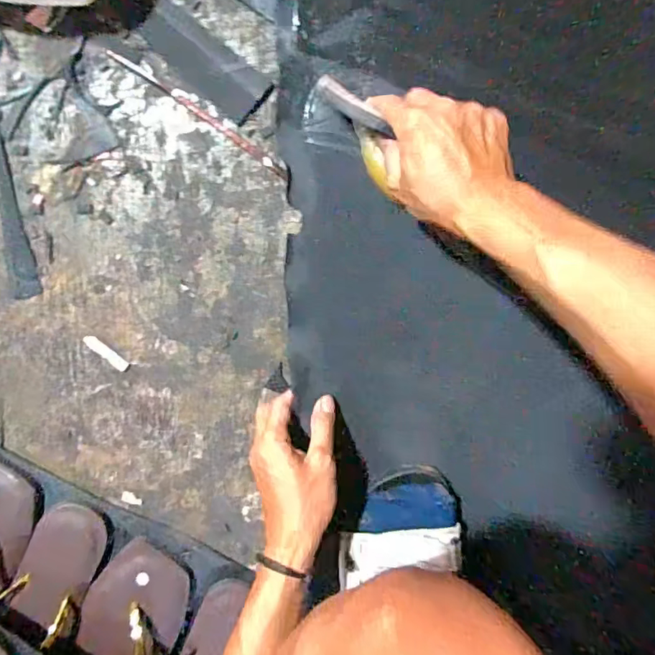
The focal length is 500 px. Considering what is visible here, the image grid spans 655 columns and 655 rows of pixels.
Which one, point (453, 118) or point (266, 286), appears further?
point (266, 286)

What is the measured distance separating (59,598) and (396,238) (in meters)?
0.477

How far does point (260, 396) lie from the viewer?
0.494m

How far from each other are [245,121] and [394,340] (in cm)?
25.2

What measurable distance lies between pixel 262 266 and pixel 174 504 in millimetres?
260

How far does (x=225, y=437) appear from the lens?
0.505m

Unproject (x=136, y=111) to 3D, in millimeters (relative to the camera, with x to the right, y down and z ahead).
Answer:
(-183, -206, 444)

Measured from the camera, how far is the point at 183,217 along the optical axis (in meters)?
0.466

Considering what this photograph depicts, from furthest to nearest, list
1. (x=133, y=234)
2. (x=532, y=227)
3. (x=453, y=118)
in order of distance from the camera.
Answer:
(x=133, y=234), (x=453, y=118), (x=532, y=227)

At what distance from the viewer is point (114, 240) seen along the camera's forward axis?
1.540 ft

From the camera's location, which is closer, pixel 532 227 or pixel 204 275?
pixel 532 227

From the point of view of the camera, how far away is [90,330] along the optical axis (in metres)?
0.485

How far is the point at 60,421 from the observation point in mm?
502

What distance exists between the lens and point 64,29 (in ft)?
1.395

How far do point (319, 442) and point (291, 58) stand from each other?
339 mm

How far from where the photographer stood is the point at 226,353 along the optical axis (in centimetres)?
49.0

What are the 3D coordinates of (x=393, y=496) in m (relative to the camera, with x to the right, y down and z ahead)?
(0.060, 0.155, 0.486)

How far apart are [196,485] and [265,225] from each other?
0.272m

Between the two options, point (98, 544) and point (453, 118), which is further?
point (98, 544)

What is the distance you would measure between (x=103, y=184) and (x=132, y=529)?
34.7 cm

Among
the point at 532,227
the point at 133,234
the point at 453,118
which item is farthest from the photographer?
the point at 133,234

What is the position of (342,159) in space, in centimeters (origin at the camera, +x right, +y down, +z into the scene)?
(1.4, -15.6, 44.4)

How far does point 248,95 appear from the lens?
0.440 m
